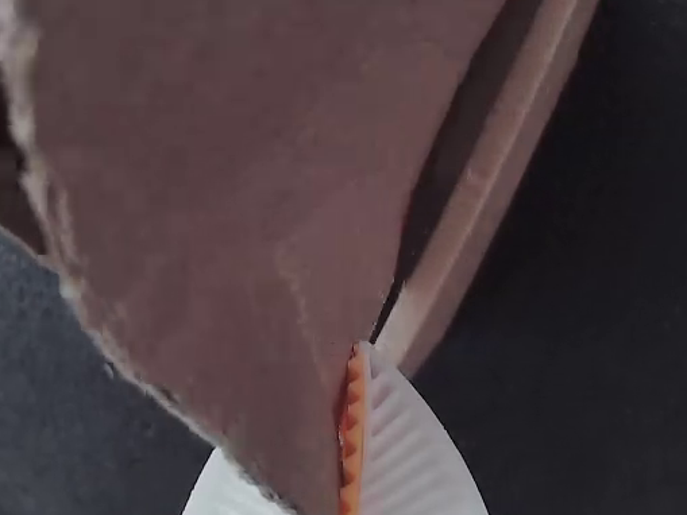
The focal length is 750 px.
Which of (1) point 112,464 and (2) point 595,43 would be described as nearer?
(2) point 595,43

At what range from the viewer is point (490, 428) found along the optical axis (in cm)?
22.1

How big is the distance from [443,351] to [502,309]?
2.2cm

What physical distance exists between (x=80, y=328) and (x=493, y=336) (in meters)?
0.15

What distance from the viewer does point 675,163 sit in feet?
0.63

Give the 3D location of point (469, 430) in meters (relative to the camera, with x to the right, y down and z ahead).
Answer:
(0.039, 0.054, 0.223)

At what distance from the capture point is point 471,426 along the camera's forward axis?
0.22 meters

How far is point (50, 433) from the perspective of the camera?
0.28m

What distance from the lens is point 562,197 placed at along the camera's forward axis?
205 millimetres

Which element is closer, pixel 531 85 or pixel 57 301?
pixel 531 85

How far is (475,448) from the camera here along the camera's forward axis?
0.22 m

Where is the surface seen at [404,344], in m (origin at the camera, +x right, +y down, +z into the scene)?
(0.011, 0.016, 0.138)

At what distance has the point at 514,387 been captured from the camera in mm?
217

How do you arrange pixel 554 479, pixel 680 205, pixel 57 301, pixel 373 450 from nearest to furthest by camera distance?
pixel 373 450
pixel 680 205
pixel 554 479
pixel 57 301

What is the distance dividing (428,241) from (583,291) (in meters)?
0.09

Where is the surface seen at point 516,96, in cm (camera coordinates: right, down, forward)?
(3.0, -2.8, 12.5)

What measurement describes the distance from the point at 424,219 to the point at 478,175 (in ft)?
0.04

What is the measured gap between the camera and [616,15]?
7.55 inches

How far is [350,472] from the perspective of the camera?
121 millimetres

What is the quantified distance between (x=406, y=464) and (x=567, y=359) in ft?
0.34

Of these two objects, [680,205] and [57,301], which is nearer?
[680,205]

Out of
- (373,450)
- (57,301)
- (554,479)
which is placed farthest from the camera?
(57,301)
